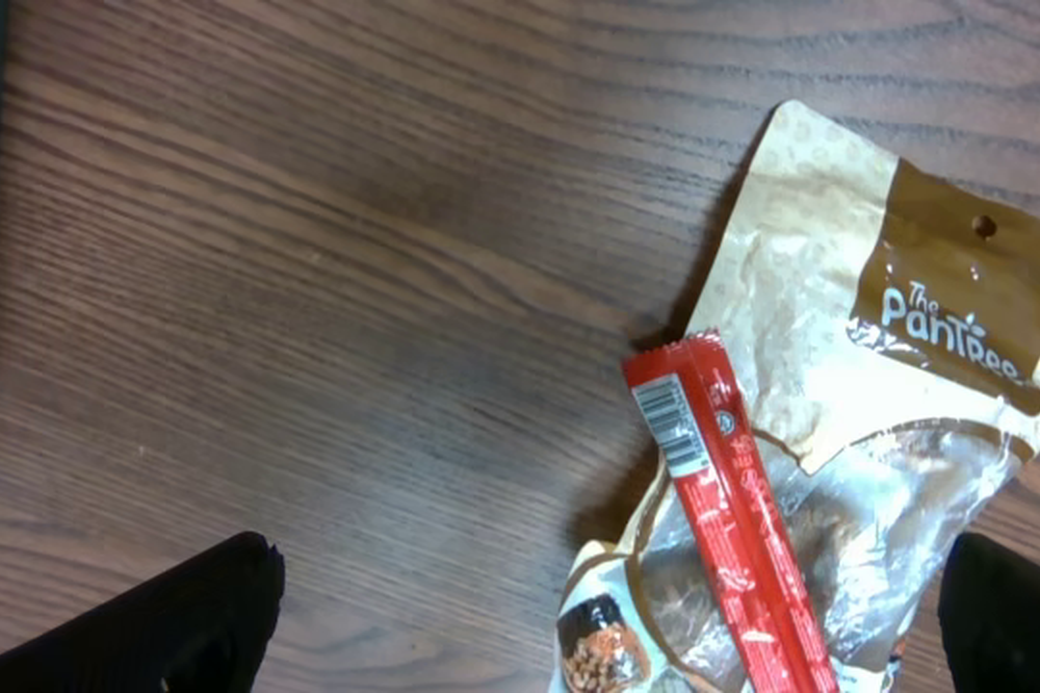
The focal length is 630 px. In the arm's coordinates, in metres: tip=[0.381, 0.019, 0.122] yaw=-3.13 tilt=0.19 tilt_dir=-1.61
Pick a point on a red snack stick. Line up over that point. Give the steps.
Red snack stick: at (680, 376)
Where the gripper would land: (592, 346)
Error right in the image ≈ 0.029 m
Error up in the image ≈ -0.004 m
Image right, in the arm's axes = (cos(yaw), sin(yaw)) = (cos(-3.13), sin(-3.13)) = (-1.000, -0.012)
Image up, in the arm's axes = (-sin(yaw), cos(yaw)) = (0.012, -1.000)
Move = error right × image right + error up × image up = 0.029 × (-1.000, -0.012) + (-0.004) × (0.012, -1.000) = (-0.029, 0.004) m
Goal = tip + move = (0.381, 0.019) + (-0.029, 0.004) = (0.352, 0.023) m
Distance to move = √((-0.029)² + 0.004²) = 0.029 m
Lined up before moving (within 0.02 m)? 0.029 ≥ 0.02, so no
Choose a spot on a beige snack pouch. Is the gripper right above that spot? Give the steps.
Beige snack pouch: at (936, 333)
Where the gripper would land: (592, 346)
Error right in the image ≈ 0.107 m
Error up in the image ≈ 0.012 m
Image right, in the arm's axes = (cos(yaw), sin(yaw)) = (cos(-3.13), sin(-3.13)) = (-1.000, -0.012)
Image up, in the arm's axes = (-sin(yaw), cos(yaw)) = (0.012, -1.000)
Move = error right × image right + error up × image up = 0.107 × (-1.000, -0.012) + 0.012 × (0.012, -1.000) = (-0.107, -0.013) m
Goal = tip + move = (0.381, 0.019) + (-0.107, -0.013) = (0.274, 0.006) m
Distance to move = √((-0.107)² + (-0.013)²) = 0.108 m
Lined up (within 0.02 m)? 0.108 ≥ 0.02, so no
